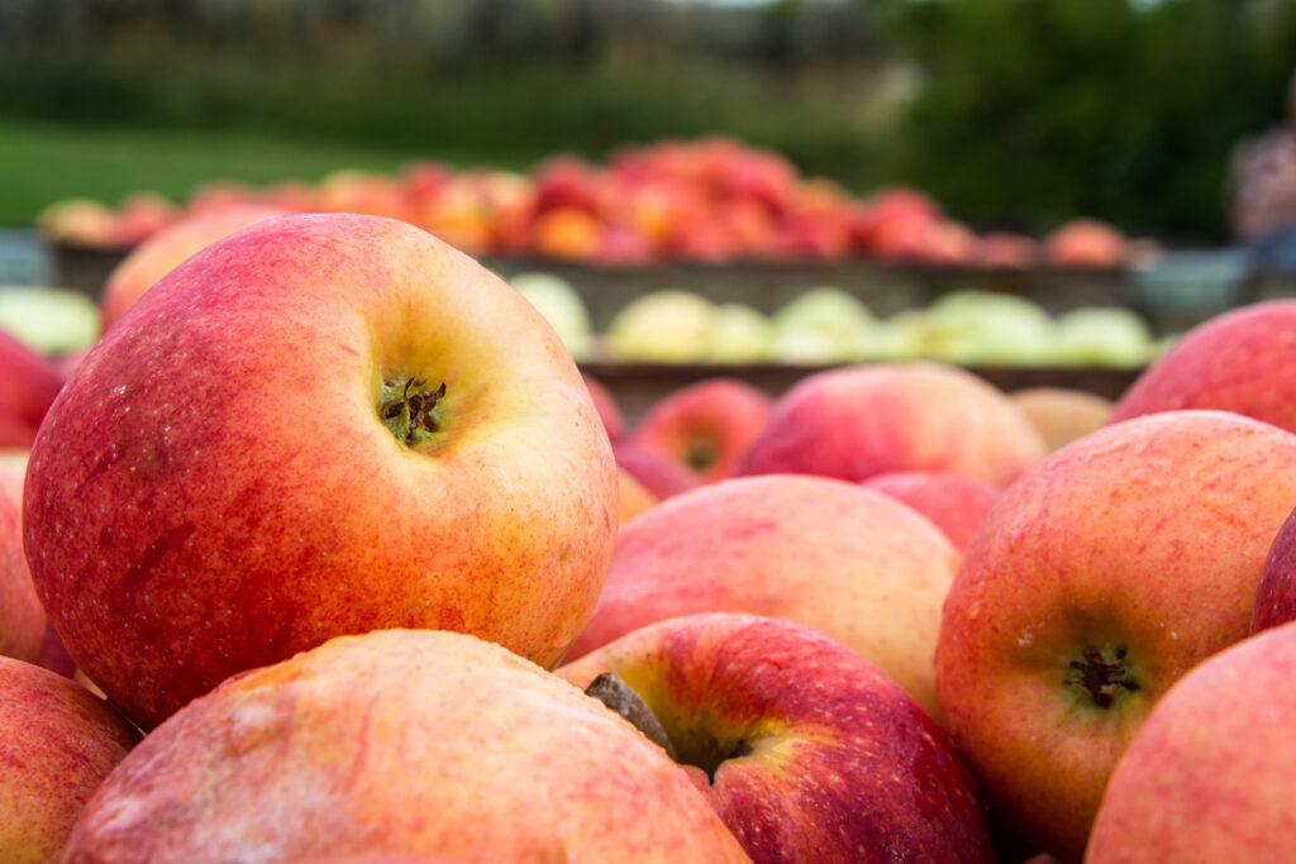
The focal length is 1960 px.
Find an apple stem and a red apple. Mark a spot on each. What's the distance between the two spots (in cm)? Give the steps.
Apple stem: at (630, 709), depth ≈ 29.7 cm
Red apple: at (315, 463), depth ≈ 27.4 cm
Difference across the image ≈ 5.8 cm
Depth difference = 29.7 - 27.4 = 2.3 cm
Straight-line distance = √(difference across the image² + depth difference²) = √(5.8² + 2.3²) = 6.2 cm
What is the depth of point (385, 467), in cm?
27.7
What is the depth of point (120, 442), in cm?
27.6
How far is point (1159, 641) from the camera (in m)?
0.303
